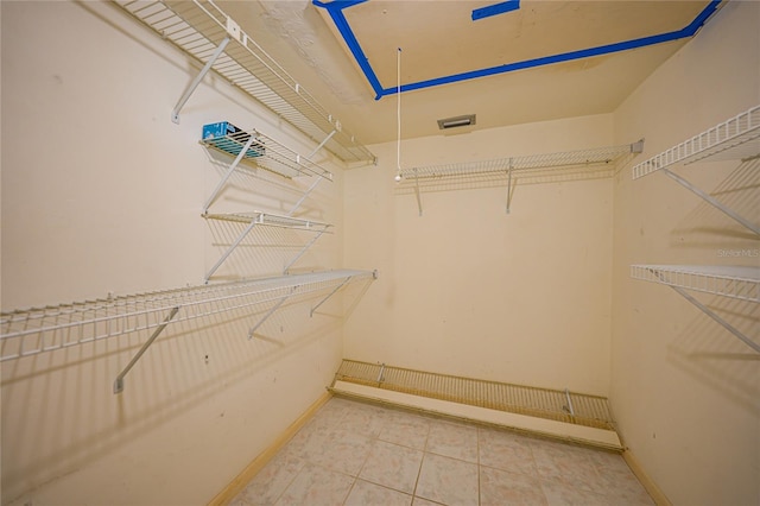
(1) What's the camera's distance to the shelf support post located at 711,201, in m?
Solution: About 0.89 m
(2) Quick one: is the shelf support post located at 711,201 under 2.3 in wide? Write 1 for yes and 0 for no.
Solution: 1
